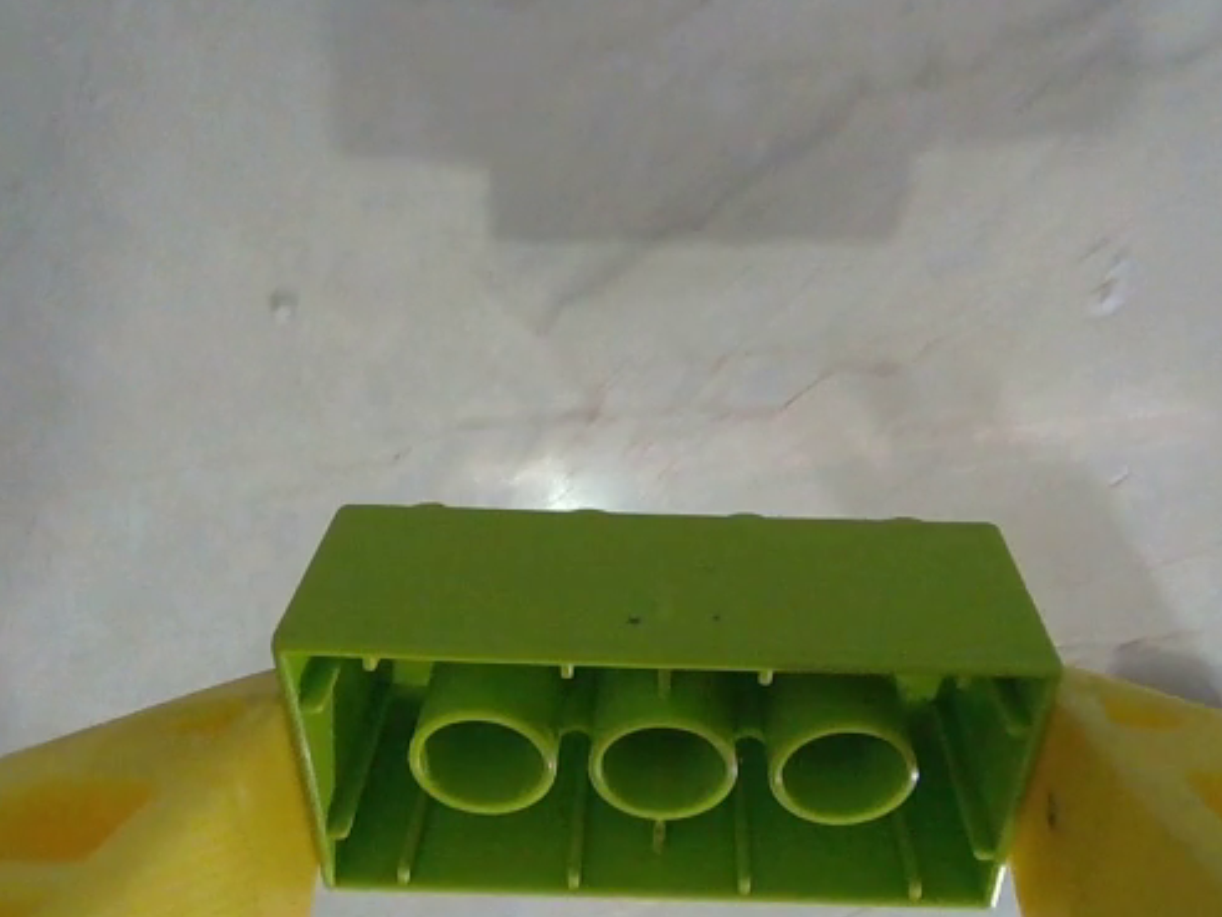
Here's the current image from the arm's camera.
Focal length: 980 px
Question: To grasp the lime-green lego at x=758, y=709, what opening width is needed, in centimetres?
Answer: 3.5 cm

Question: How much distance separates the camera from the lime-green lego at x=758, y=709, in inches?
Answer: 3.5 in

